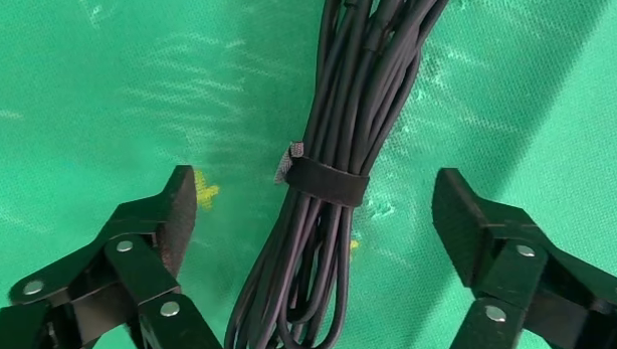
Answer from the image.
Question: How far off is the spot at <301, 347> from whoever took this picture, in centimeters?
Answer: 17.2 centimeters

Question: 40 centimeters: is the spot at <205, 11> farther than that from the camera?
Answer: No

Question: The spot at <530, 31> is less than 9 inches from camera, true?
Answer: Yes

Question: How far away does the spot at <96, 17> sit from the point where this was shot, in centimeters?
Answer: 15.6 centimeters

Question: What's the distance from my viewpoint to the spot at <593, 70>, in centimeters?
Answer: 17.7 centimeters

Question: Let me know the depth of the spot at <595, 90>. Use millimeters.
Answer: 179 millimeters

